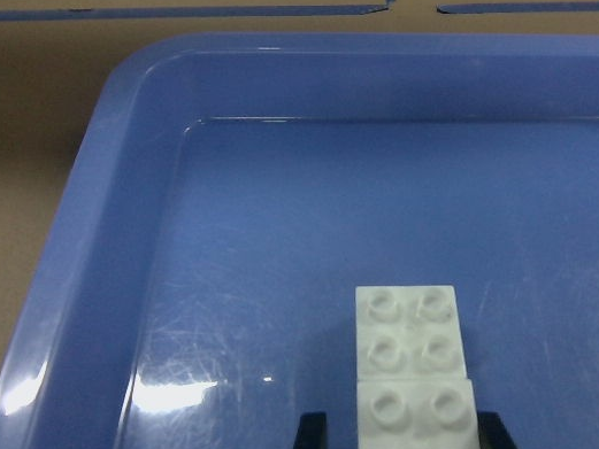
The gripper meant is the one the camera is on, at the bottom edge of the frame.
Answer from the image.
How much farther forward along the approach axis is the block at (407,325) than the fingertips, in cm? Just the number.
0.8
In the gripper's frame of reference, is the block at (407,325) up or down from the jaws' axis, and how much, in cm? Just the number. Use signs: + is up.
3.5
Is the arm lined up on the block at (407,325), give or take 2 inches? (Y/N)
Y
